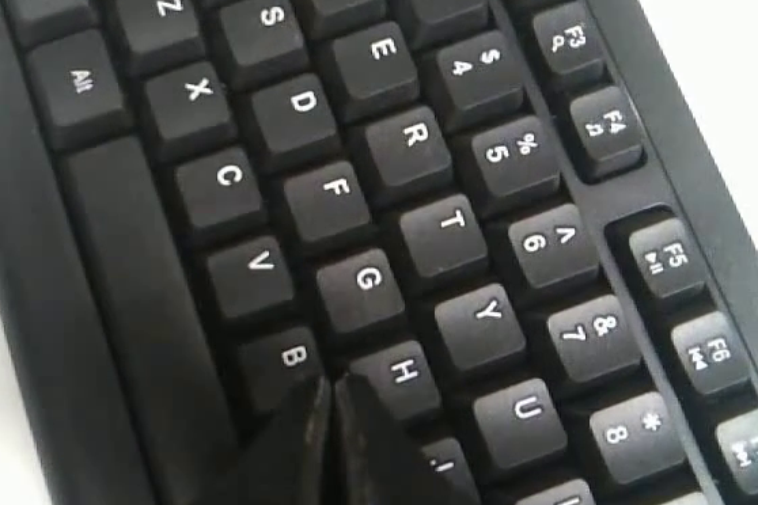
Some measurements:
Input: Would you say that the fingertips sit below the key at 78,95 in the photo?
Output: yes
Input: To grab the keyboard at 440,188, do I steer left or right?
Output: right
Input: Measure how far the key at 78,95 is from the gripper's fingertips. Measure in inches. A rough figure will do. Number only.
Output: 3
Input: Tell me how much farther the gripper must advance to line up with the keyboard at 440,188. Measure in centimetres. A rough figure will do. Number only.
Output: 3
